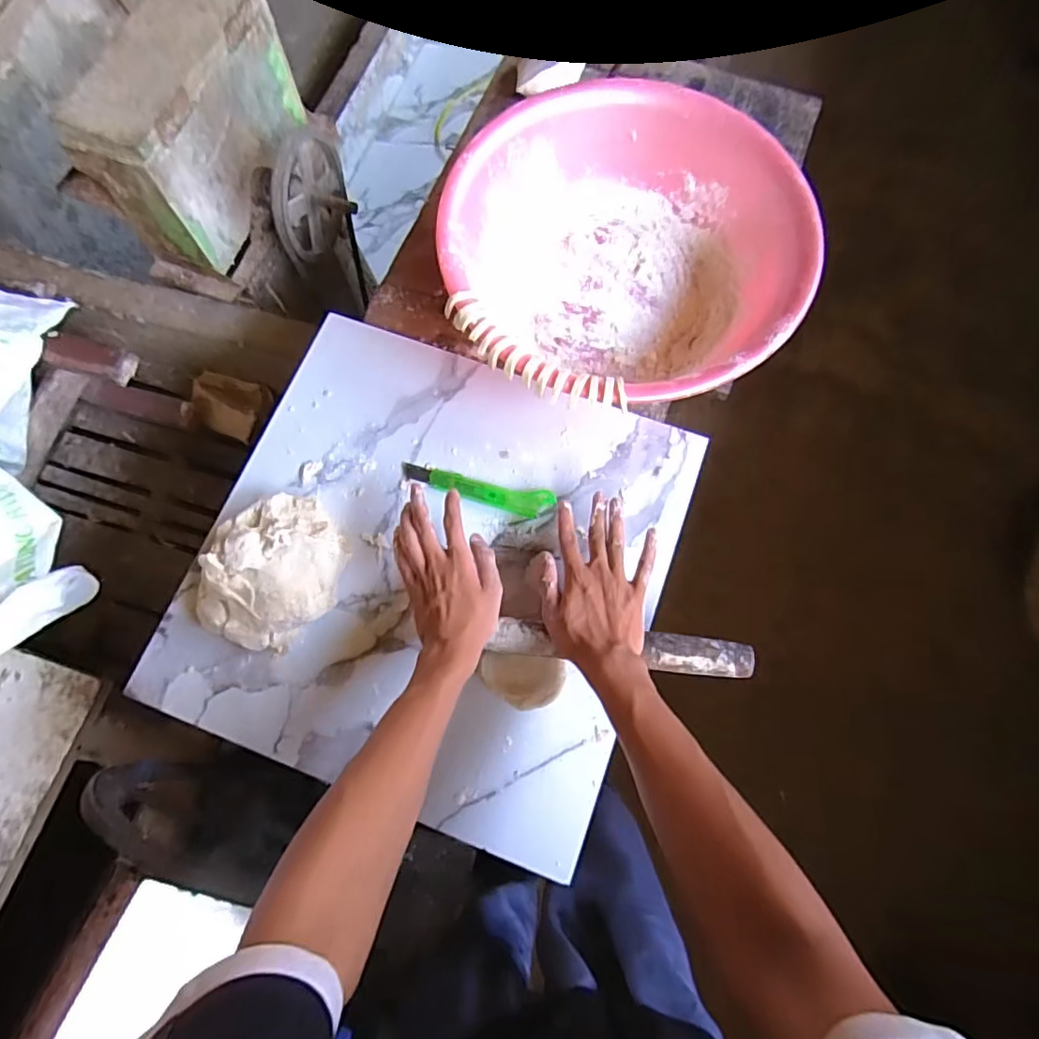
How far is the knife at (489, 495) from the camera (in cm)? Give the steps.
Edge pixels: (403, 477), (555, 506)
Real size parallel to the image plane ~ 17.4 cm
Apparent size = sqrt((555 - 403)**2 + (506 - 477)**2) = 155 px
Focal length ~ 570 px
Distance from the camera = focal length * real size / apparent size = 570 * 17.4 / 155 = 64.0 cm
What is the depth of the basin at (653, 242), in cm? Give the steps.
Edge pixels: (435, 242), (825, 242)
Real size parallel to the image plane ~ 46.0 cm
Apparent size = 825 - 435 = 390 px
Distance from the camera = focal length * real size / apparent size = 570 * 46.0 / 390 = 67.2 cm
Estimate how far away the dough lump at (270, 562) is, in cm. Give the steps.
Edge pixels: (277, 493), (276, 651)
Real size parallel to the image plane ~ 16.3 cm
Apparent size = sqrt((277 - 276)**2 + (651 - 493)**2) = 158 px
Distance from the camera = focal length * real size / apparent size = 570 * 16.3 / 158 = 58.8 cm
